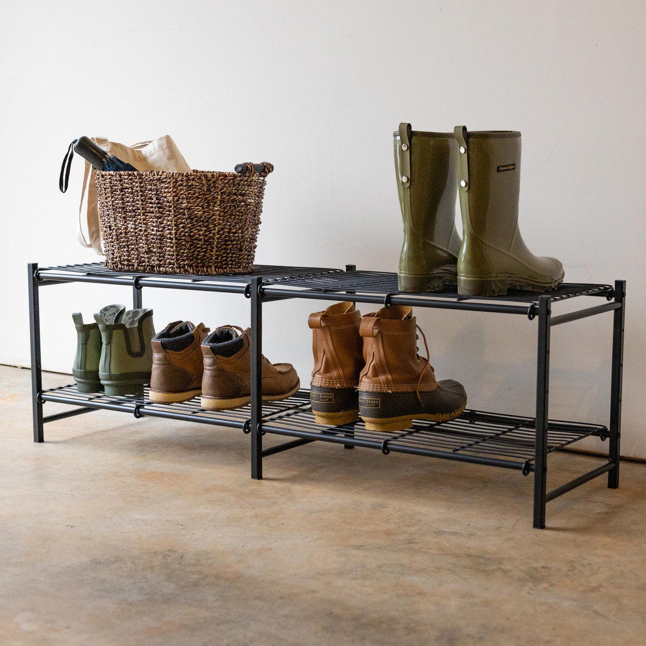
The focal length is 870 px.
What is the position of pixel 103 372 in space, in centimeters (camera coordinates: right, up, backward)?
(-64, -15, -254)

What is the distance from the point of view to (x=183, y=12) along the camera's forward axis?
10.2 ft

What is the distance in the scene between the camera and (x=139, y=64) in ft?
10.6

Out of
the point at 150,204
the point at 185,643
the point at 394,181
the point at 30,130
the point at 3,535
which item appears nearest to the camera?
the point at 185,643

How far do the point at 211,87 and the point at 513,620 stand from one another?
7.21ft

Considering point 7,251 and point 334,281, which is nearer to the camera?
point 334,281

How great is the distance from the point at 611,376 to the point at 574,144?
662 millimetres

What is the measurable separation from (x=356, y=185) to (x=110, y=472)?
1.20m

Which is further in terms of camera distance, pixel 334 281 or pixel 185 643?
pixel 334 281

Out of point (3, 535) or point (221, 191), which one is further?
point (221, 191)

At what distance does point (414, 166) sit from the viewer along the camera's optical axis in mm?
2019

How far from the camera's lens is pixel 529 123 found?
2520 millimetres

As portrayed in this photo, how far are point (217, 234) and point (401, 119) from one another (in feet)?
2.44

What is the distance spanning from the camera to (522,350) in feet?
8.55

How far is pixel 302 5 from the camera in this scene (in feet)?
9.37

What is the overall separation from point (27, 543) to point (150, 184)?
99 centimetres

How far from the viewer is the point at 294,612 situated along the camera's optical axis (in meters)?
1.53

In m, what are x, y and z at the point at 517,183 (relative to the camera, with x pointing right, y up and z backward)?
(0.45, 0.32, -2.02)

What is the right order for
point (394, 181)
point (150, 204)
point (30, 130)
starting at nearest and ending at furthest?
point (150, 204), point (394, 181), point (30, 130)

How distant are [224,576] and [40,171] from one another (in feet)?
7.86

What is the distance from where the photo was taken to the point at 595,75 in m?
2.41

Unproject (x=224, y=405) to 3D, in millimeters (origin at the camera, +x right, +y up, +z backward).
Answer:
(-266, -224, -2362)

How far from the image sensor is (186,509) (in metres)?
2.05
